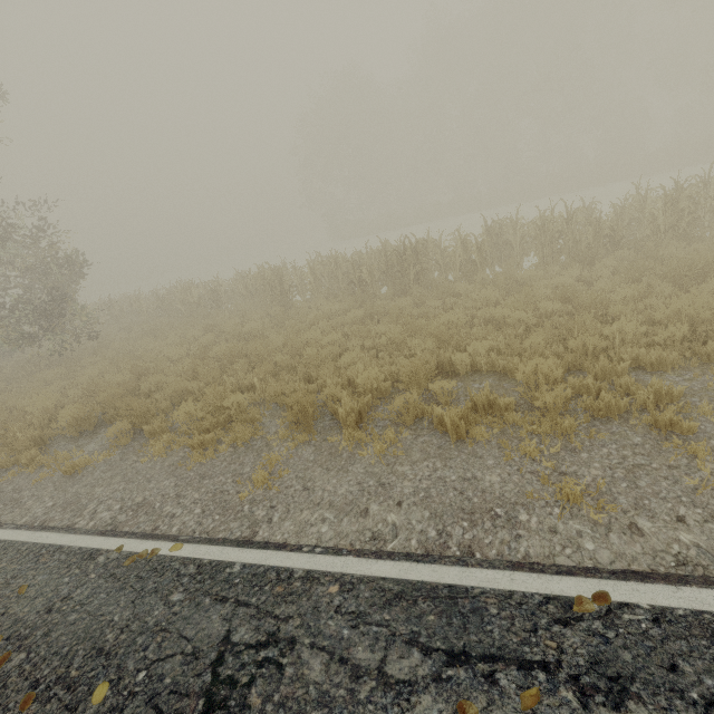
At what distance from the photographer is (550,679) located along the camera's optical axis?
87.1 inches

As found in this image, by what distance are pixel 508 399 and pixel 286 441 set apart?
3.40 metres

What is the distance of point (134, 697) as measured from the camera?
2.67 meters

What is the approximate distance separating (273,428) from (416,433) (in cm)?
254

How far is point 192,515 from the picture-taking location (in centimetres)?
464

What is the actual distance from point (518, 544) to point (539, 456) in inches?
49.8

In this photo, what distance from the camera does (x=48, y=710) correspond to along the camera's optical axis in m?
2.73

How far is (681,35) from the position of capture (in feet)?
94.3

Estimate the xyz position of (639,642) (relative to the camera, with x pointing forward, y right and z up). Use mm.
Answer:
(2287, 1812, -1826)

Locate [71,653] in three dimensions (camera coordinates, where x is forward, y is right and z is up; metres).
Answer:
(3.12, -2.49, -2.59)

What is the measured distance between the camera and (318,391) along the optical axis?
7.30 m

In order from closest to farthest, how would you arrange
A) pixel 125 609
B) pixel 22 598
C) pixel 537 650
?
1. pixel 537 650
2. pixel 125 609
3. pixel 22 598

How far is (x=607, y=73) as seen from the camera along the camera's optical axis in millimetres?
30688

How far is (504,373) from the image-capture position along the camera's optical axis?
6.23m

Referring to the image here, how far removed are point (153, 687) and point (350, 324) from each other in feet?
27.7

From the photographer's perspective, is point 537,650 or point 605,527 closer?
point 537,650

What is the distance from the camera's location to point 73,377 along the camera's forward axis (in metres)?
12.7

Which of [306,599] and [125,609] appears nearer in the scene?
[306,599]

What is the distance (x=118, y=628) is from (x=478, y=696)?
3.10 m

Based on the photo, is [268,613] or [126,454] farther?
[126,454]

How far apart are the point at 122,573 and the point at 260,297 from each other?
43.7 feet

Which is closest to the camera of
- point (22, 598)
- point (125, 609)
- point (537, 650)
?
point (537, 650)
